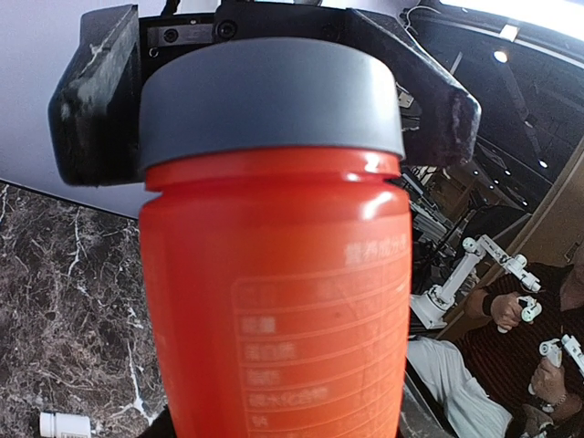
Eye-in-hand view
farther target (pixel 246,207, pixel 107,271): pixel 107,271
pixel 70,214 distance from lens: 0.528 m
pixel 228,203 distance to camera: 0.041 m
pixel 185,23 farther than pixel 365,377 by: 0.063 m
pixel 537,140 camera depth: 3.884 m
